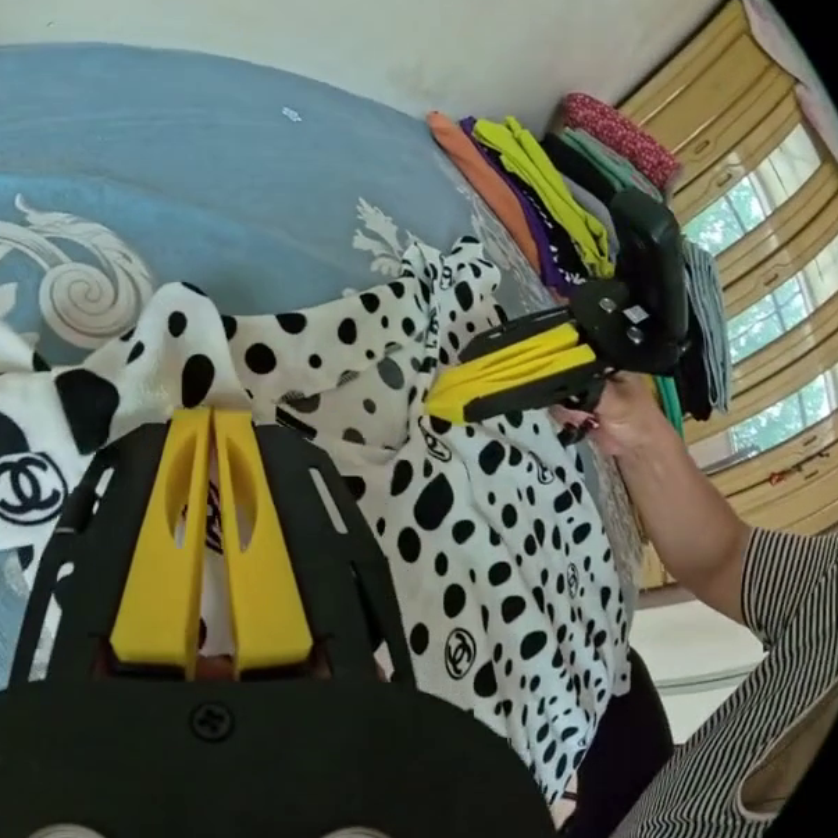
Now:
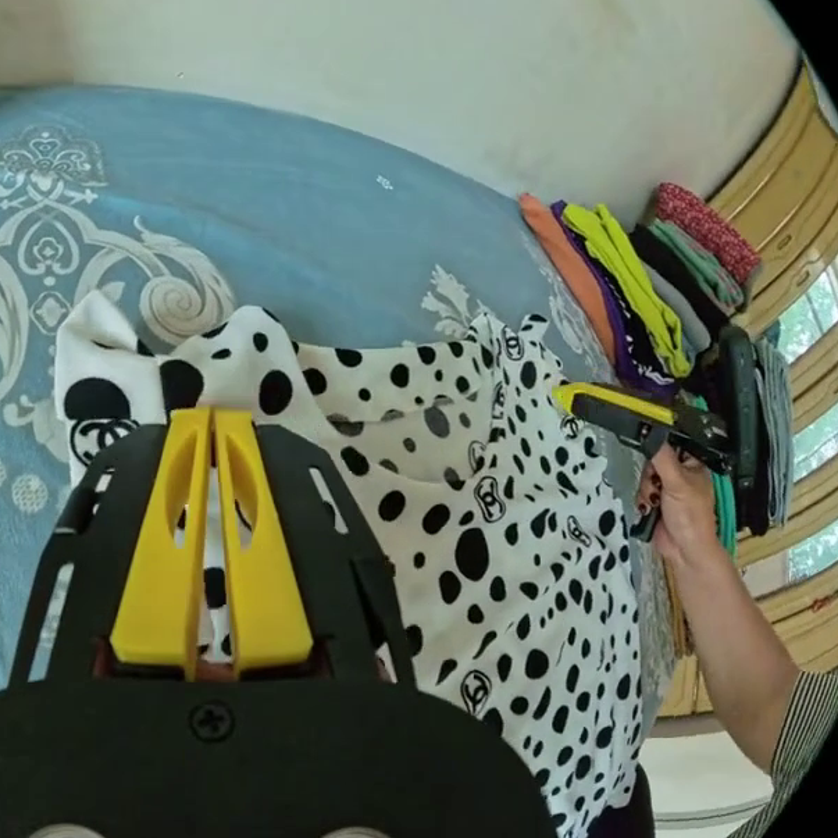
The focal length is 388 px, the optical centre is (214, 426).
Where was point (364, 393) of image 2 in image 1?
[315, 360]
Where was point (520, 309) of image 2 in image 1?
[446, 233]
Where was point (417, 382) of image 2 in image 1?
[365, 335]
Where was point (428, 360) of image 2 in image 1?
[372, 308]
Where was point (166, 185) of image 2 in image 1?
[47, 151]
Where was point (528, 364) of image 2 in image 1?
[462, 288]
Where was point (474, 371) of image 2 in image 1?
[417, 309]
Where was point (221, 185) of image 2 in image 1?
[112, 141]
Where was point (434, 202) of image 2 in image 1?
[345, 130]
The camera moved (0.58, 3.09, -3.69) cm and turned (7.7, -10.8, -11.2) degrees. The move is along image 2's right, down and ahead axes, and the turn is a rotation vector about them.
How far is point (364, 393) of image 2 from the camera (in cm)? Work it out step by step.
Same point in image 1: (315, 360)
Lens distortion: small
Corrected for the turn = (315, 360) rotated by (-7.7, 10.8, 11.2) degrees = (403, 439)
Parallax in y = 439 - 393 = 46 px
Pixels from centre = 439 - 426 = 13 px
Depth = (focal length * move down - pixels from centre * move ahead) / parallax = (388 * 3.09 - 13 * (-3.69)) / 46 = (1198.92 - (-47.97)) / 46 = 1246.89 / 46 = 27.1 cm
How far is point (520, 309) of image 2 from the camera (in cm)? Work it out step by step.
Same point in image 1: (446, 233)
Lens distortion: too large to triangulate
Depth by eye: about 41.4 cm
